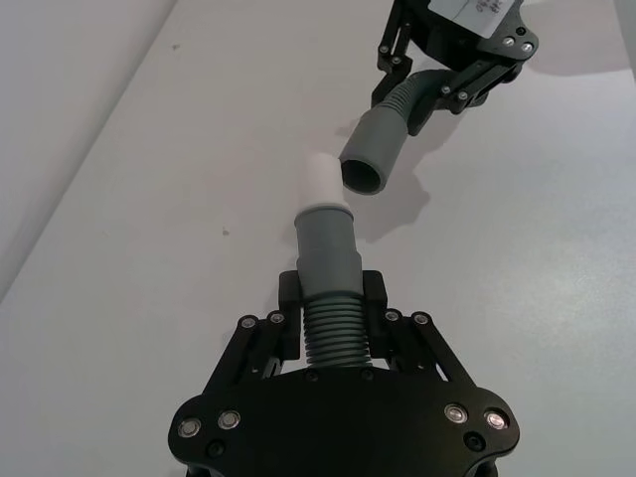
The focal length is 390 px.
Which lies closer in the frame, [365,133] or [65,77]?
[365,133]

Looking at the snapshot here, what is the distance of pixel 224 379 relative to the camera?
0.382 ft

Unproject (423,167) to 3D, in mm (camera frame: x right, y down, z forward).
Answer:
(84, -57, 306)

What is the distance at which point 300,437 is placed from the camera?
9.3 cm

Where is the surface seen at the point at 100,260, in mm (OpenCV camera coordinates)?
(-155, 15, 278)

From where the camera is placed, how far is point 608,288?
0.249 meters

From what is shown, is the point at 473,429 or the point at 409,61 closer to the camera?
the point at 473,429

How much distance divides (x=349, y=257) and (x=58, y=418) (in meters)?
0.194

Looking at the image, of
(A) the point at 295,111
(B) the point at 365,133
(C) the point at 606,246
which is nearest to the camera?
(B) the point at 365,133

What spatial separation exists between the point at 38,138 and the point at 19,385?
0.630ft

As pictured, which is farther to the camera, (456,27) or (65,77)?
(65,77)

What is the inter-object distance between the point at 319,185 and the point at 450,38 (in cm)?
11.5

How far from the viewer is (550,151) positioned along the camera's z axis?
299 millimetres

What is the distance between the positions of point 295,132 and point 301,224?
0.213m

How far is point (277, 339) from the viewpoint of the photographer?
5.36 inches

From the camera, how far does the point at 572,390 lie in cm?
22.4

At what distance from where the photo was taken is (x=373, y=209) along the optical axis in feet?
0.965

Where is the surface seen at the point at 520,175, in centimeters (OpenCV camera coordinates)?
(15.3, -4.9, 29.3)

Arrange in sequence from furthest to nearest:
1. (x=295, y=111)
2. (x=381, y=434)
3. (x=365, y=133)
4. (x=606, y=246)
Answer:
(x=295, y=111) → (x=606, y=246) → (x=365, y=133) → (x=381, y=434)

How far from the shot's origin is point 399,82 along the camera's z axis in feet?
0.680

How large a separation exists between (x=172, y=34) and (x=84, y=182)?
211mm

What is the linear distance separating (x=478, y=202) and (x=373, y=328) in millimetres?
185

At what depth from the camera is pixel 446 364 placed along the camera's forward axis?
123mm
